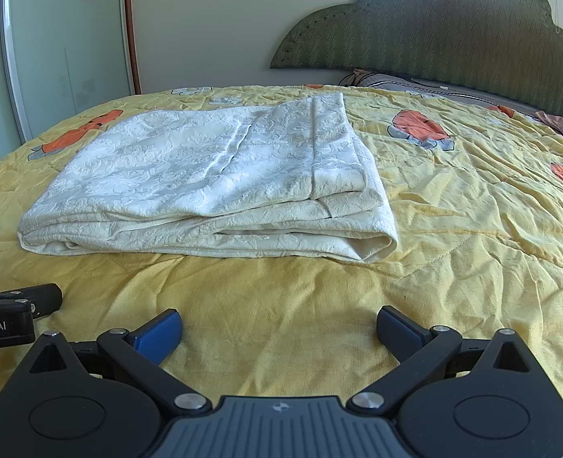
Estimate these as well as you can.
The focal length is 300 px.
| farther object (point (83, 86) | point (453, 296)) | point (83, 86) |
| point (220, 165) z-depth | 22.7 centimetres |
| depth at point (380, 123) | 39.6 centimetres |
